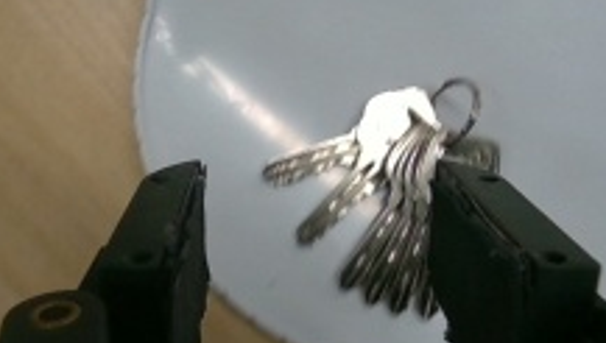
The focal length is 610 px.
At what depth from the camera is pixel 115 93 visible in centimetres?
18.8

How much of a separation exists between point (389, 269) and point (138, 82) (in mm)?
90

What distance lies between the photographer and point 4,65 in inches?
7.37

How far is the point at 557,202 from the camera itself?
7.01 inches

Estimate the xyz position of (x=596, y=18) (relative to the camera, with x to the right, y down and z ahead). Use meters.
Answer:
(0.089, -0.047, 0.190)

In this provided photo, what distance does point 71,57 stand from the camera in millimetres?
189

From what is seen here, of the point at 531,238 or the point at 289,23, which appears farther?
the point at 289,23

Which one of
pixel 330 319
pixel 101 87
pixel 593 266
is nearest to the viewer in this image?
pixel 593 266

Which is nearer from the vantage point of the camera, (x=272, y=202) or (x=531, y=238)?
(x=531, y=238)

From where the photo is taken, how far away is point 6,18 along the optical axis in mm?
190

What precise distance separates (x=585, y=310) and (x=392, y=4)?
13.4 cm

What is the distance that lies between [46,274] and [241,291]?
0.200 ft

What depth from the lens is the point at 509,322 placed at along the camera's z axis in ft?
0.249

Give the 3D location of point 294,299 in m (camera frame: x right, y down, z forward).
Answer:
(-0.003, 0.035, 0.166)

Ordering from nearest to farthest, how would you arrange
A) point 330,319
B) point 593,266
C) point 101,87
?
point 593,266 → point 330,319 → point 101,87

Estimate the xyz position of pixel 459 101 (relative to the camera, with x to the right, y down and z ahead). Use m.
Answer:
(0.046, -0.021, 0.183)

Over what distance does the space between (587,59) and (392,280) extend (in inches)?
3.54

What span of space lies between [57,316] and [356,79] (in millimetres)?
130

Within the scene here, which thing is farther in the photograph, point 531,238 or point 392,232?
point 392,232

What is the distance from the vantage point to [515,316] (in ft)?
0.244

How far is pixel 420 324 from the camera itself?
168 millimetres

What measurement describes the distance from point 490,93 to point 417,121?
2.4 cm

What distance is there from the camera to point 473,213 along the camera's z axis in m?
0.088
